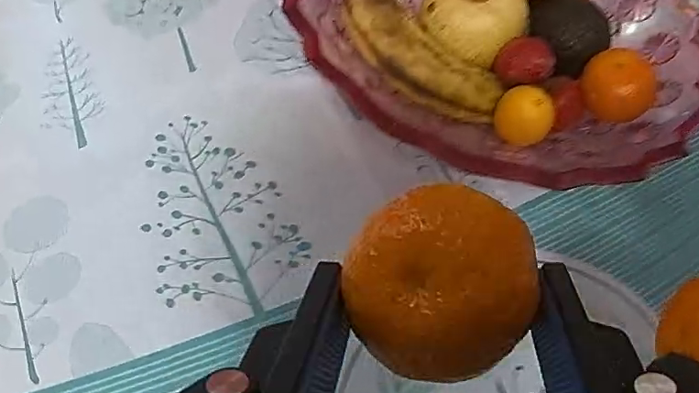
If the rule is 'grab the dimpled orange seen at (438,294) unless it is farther from the camera than the spotted banana', should the dimpled orange seen at (438,294) be grabbed?
1. yes
2. no
-> 1.
If someone denied that the spotted banana is farther from the camera than the dimpled orange seen at (438,294), would they be wrong or right?
1. right
2. wrong
-> 2.
